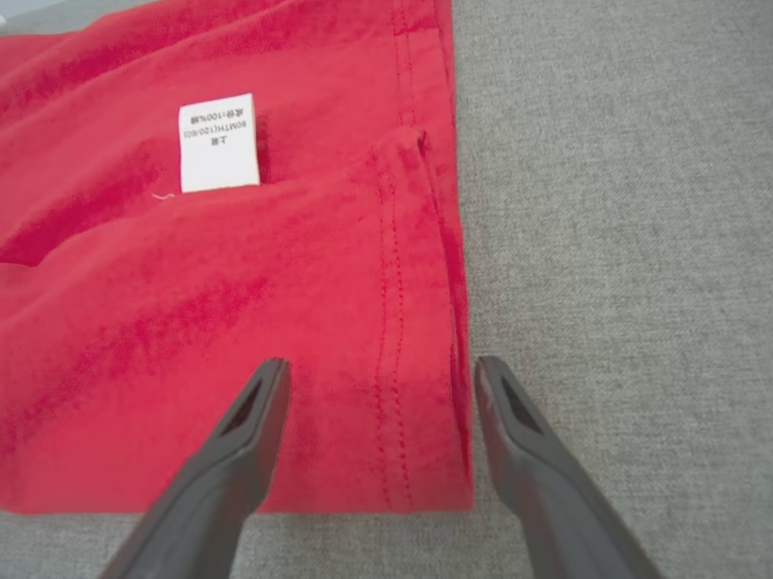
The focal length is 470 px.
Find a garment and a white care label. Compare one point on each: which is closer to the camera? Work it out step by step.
Garment: at (48, 303), depth ≈ 12.8 cm
White care label: at (217, 130), depth ≈ 14.9 cm
Depths: 12.8 < 14.9
Closer to the camera: garment
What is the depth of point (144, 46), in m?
0.20
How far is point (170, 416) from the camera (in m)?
0.12
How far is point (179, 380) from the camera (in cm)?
12.3
